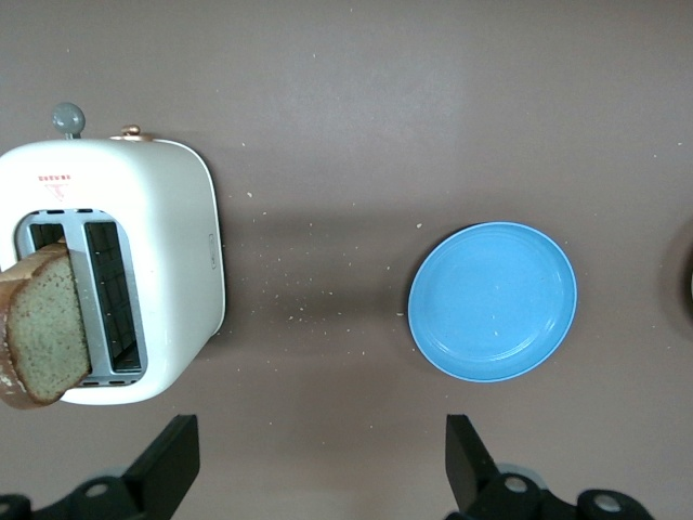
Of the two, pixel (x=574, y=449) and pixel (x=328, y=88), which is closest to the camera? pixel (x=328, y=88)
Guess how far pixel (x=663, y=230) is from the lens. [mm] approximately 494 millimeters
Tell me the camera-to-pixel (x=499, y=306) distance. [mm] approximately 508 millimeters
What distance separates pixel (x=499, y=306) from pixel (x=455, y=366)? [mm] approximately 92 millimeters
